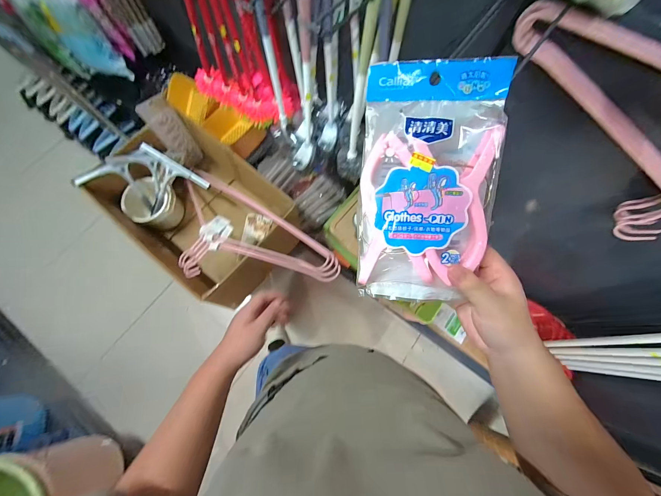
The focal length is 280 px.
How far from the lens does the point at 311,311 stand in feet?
4.920

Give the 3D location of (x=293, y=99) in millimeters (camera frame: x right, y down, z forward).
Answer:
(-127, -515, 965)

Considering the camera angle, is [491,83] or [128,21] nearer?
[491,83]

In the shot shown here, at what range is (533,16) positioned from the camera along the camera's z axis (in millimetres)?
458

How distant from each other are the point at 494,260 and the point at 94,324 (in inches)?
70.95

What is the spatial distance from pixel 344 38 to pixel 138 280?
1563 mm

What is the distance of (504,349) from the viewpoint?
287mm

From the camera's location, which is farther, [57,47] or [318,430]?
[57,47]

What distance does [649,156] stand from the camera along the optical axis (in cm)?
51.8

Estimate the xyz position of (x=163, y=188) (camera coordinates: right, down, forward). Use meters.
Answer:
(-0.593, -0.212, 0.988)

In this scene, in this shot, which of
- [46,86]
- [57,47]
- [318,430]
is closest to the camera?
[318,430]

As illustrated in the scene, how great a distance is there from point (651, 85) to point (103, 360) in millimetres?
2132

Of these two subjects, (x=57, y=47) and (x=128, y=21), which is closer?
(x=128, y=21)

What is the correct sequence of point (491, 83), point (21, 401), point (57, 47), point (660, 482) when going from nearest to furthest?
point (491, 83), point (660, 482), point (21, 401), point (57, 47)

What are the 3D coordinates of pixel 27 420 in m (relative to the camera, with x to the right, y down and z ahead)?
(-1.186, 0.674, 1.089)

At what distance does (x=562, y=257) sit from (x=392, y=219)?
1207mm

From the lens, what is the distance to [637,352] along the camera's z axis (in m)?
0.808

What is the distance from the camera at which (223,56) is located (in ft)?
2.732

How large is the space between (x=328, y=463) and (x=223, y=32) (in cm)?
97.7

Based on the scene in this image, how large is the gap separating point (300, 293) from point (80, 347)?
3.572 ft

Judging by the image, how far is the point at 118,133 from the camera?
1.519 meters

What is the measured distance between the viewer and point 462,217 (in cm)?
26.1

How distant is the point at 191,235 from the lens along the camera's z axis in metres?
1.100
